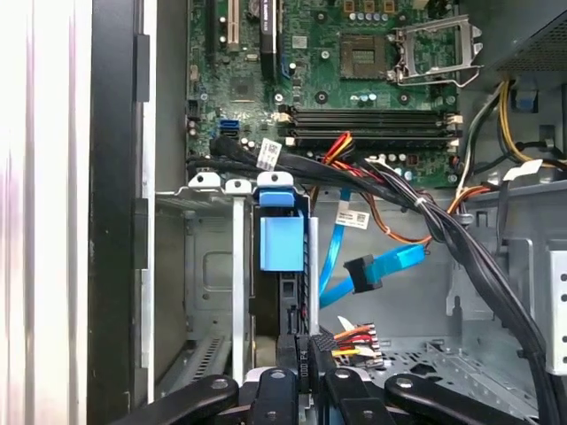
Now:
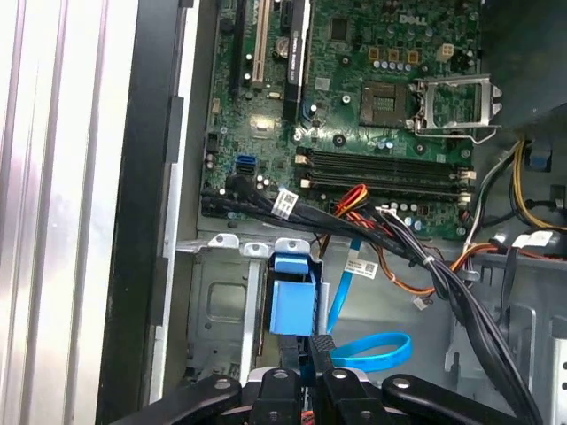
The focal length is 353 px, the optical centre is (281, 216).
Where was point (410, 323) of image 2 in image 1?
[409, 277]
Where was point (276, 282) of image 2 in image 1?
[263, 218]
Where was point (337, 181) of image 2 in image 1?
[322, 135]
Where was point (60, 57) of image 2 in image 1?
[31, 38]
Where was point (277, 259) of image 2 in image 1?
[261, 194]
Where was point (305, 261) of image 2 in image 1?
[290, 193]
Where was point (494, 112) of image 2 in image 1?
[476, 51]
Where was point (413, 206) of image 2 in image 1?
[401, 156]
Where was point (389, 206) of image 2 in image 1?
[377, 157]
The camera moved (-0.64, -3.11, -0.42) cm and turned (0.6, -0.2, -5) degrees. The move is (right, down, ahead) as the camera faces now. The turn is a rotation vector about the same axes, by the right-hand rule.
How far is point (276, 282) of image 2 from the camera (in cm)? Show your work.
Match in image 1: (263, 218)
Lens distortion: small
With the camera's turn undone = (263, 218) rotated by (-0.6, 0.2, 5) degrees = (264, 220)
Disparity in y = 220 - 282 = -62 px
Pixels from centre = 220 - 216 = 4 px
Depth = (focal length * move down - pixels from centre * move ahead) / disparity = (353 * (-3.11) - 4 * (-0.42)) / (-62) = (-1097.83 - (-1.68)) / (-62) = -1096.15 / (-62) = 17.7 cm
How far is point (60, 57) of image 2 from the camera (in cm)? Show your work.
Match in image 1: (31, 38)
Lens distortion: small
With the camera's turn undone = (31, 38) rotated by (-0.6, 0.2, 5) degrees = (50, 22)
Disparity in y = 22 - 57 = -35 px
Pixels from centre = 22 - 216 = -194 px
Depth = (focal length * move down - pixels from centre * move ahead) / disparity = (353 * (-3.11) - (-194) * (-0.42)) / (-35) = (-1097.83 - 81.48) / (-35) = -1179.31 / (-35) = 33.7 cm
